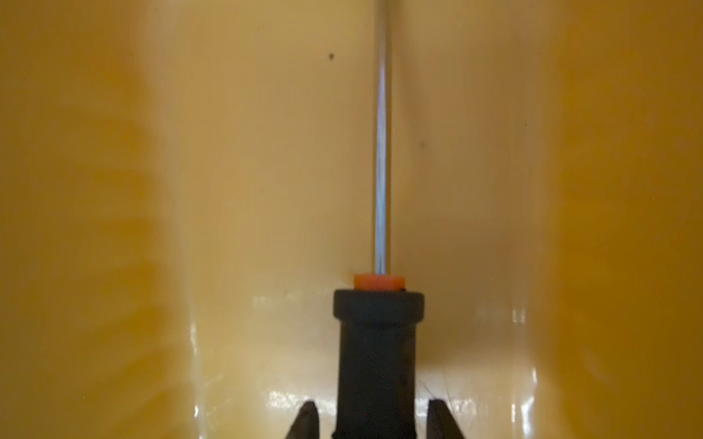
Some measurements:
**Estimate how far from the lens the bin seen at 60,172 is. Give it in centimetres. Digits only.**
10.4

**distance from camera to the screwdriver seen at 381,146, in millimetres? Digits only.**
103

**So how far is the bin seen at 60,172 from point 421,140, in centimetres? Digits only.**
11.0

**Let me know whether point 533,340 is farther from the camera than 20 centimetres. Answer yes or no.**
No.

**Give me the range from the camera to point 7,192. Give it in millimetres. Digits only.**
95

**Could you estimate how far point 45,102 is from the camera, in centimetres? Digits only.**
10.0

